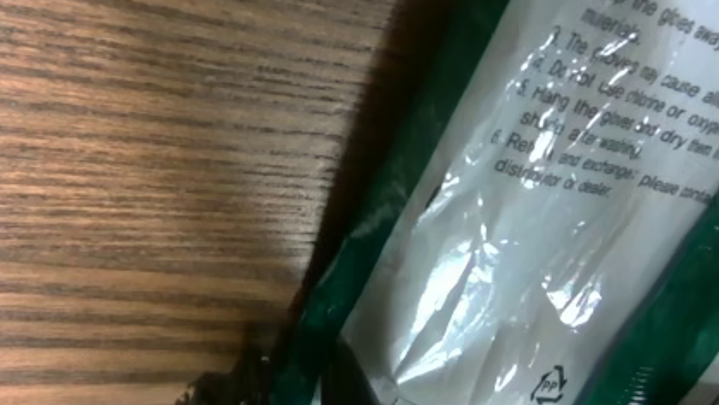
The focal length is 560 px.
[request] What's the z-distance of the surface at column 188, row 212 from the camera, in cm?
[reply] 7.5 centimetres.
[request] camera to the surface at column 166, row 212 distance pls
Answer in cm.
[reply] 7.3 centimetres.
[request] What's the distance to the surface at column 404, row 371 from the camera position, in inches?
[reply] 3.6 inches.
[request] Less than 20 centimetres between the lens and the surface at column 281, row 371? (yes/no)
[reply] Yes.
